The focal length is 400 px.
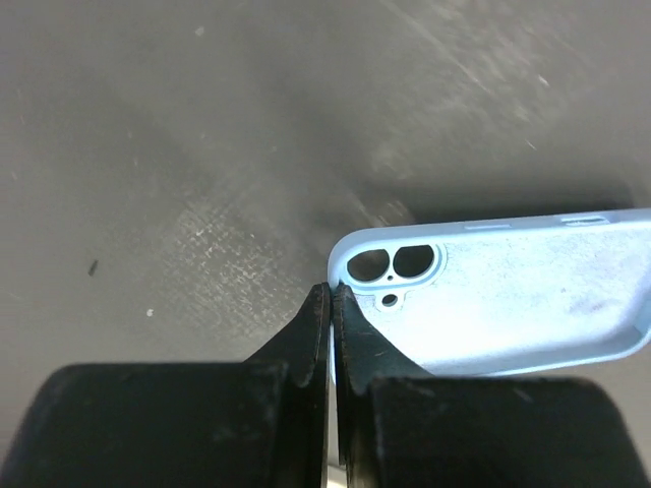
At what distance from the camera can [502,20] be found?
146 millimetres

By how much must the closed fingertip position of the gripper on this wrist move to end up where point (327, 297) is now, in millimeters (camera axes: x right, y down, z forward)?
(-2, -2, -21)

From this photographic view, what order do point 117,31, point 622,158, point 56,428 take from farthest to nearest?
point 622,158 > point 117,31 > point 56,428

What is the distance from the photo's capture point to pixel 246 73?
5.87 inches

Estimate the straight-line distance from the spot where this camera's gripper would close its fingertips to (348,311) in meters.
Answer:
0.036

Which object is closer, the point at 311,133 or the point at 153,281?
the point at 311,133

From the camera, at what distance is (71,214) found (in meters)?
0.167

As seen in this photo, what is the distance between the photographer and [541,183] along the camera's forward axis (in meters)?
0.170

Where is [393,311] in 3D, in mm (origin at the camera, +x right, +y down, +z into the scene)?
(27, 28, 169)

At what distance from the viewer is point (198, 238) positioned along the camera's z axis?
17.4 centimetres

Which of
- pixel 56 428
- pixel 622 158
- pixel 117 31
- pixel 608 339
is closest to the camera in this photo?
pixel 56 428

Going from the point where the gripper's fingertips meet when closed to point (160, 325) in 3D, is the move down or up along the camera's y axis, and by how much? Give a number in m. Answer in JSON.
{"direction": "down", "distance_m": 0.020}

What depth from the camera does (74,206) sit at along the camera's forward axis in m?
0.166

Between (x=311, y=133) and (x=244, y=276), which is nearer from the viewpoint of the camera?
(x=311, y=133)

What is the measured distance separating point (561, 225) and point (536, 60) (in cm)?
6.4

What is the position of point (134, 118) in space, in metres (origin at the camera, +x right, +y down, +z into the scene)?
(-0.077, -0.049, 0.154)

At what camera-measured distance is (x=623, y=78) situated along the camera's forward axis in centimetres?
15.5

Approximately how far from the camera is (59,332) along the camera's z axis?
0.620ft

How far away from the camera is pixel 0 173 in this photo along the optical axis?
0.524 feet

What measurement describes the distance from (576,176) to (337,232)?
0.347 ft

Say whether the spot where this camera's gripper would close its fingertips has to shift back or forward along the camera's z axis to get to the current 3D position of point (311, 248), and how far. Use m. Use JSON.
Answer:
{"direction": "forward", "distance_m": 0.028}

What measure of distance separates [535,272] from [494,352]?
0.153 feet

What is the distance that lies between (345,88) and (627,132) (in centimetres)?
11.9

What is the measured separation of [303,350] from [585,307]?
15.9 cm

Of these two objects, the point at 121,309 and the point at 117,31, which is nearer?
the point at 117,31

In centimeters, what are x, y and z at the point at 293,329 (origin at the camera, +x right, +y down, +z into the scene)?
(-0.9, 2.1, 9.9)

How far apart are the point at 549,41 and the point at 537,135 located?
0.115ft
